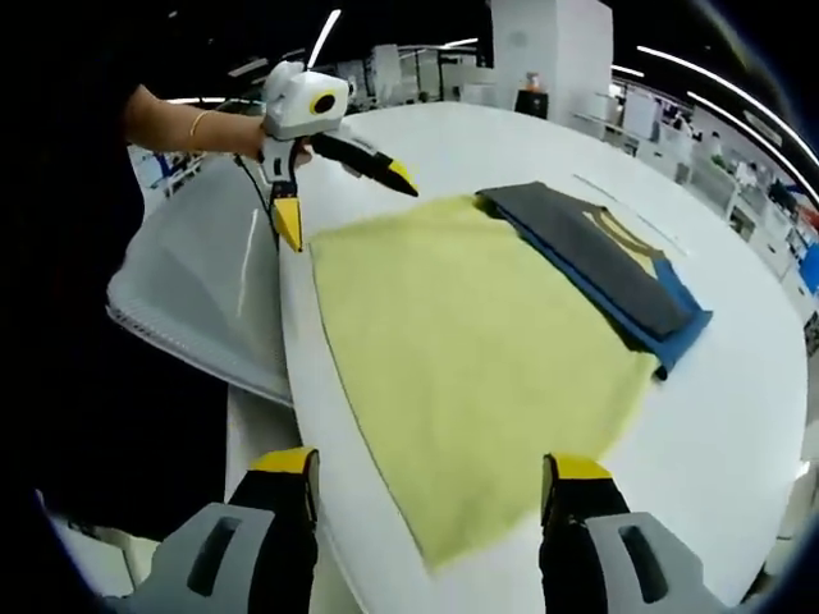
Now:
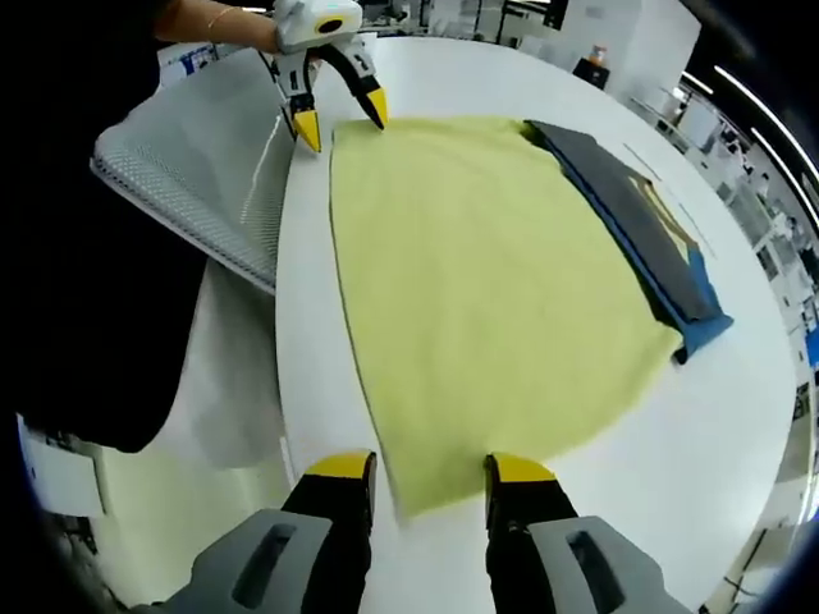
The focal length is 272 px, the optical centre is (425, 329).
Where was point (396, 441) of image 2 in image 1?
[415, 509]
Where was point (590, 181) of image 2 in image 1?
[545, 235]
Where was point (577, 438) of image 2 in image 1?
hidden
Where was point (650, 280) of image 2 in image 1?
[618, 315]
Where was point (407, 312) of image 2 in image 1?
[405, 407]
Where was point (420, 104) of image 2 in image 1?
[381, 197]
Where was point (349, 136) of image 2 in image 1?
[326, 248]
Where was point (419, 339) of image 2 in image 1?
[418, 427]
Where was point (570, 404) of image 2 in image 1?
[556, 450]
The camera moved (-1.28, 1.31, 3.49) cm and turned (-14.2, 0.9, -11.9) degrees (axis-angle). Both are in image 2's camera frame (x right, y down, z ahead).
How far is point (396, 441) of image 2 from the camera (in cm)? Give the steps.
In image 1: (415, 509)
Lens distortion: too large to triangulate
Estimated depth: about 12.4 cm
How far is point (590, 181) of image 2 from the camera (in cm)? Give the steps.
In image 1: (545, 235)
Lens distortion: too large to triangulate
Estimated depth: about 21.9 cm
